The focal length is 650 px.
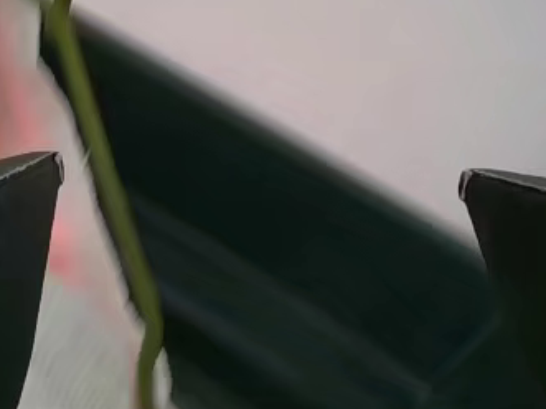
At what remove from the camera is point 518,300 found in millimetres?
93

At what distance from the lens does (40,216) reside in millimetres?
99

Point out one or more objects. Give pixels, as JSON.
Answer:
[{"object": "thin olive wire hanger", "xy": [98, 165]}]

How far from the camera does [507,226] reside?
0.097m

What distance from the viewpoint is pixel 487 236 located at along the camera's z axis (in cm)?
10.5
